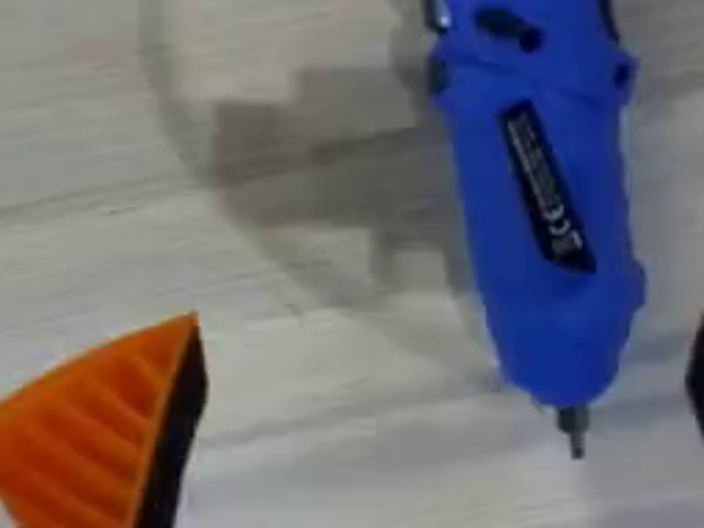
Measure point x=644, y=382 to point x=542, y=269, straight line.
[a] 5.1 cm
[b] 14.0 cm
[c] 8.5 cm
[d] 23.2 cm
[c] 8.5 cm
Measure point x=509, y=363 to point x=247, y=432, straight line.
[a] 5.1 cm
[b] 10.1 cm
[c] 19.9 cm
[b] 10.1 cm
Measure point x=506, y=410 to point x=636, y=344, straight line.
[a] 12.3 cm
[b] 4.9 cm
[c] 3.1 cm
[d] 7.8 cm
[b] 4.9 cm
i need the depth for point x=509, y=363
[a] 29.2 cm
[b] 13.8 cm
[a] 29.2 cm
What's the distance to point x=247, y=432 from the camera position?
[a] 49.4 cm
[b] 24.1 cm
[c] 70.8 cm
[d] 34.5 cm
[d] 34.5 cm
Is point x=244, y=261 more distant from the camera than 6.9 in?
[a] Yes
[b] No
[a] Yes
